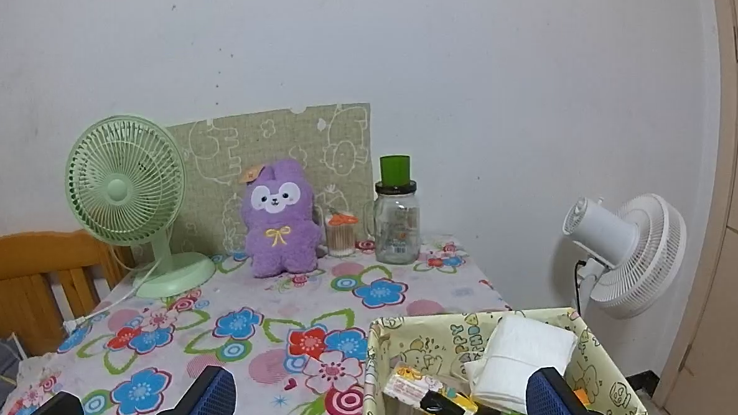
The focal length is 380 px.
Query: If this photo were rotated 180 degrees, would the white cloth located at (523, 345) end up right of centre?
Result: No
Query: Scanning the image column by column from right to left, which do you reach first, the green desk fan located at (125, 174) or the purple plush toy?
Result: The purple plush toy
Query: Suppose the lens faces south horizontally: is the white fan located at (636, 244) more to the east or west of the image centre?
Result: West
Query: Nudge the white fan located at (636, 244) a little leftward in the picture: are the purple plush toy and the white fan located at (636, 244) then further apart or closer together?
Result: Closer together
